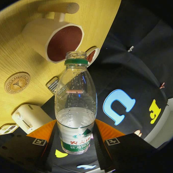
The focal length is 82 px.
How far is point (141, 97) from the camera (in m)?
0.677
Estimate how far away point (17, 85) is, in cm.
23.4
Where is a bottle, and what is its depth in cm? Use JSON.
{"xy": [75, 102], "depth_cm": 9.6}
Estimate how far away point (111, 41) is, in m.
0.717
